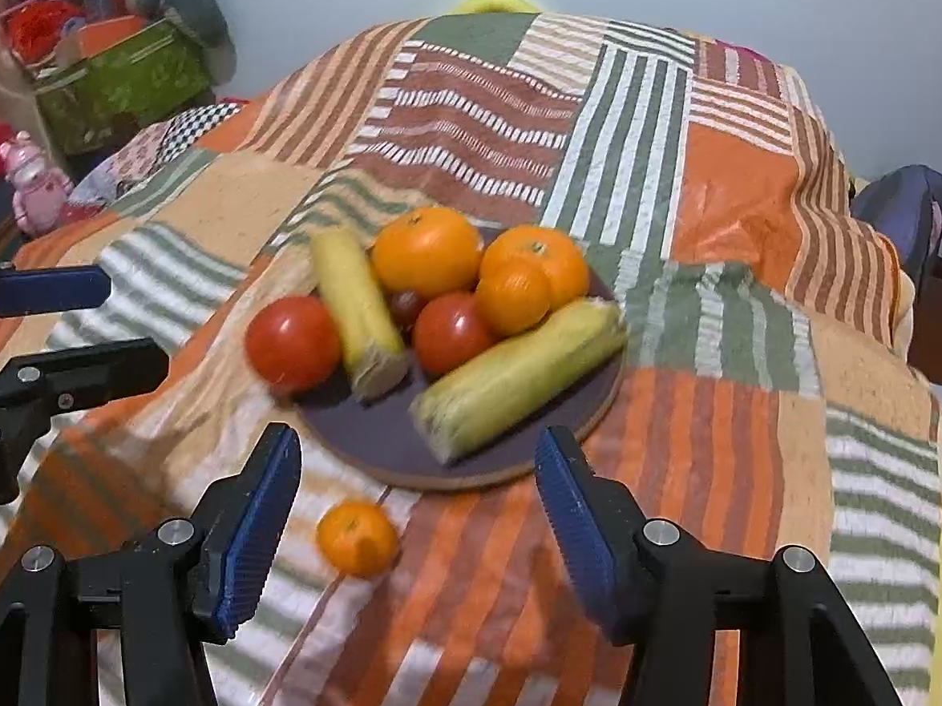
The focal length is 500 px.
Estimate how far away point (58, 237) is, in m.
0.354
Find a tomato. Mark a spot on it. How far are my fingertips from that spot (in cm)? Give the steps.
Where the fingertips would meet: at (418, 452), depth ≈ 12.9 cm
Tomato: at (293, 339), depth ≈ 23.1 cm
Ahead = object depth − fingertip depth = 23.1 − 12.9 = 10.2 cm
Right of the fingertips ≈ -5.9 cm
Down from the fingertips ≈ -2.5 cm
Distance = √(ahead² + right² + down²) = √(10.2² + (-5.9)² + (-2.5)²) = 12.0 cm
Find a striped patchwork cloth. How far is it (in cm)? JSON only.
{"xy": [453, 690], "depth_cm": 14.8}
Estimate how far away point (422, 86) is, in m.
0.437
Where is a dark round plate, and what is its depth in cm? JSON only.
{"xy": [378, 437], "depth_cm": 24.3}
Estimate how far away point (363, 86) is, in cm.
46.6
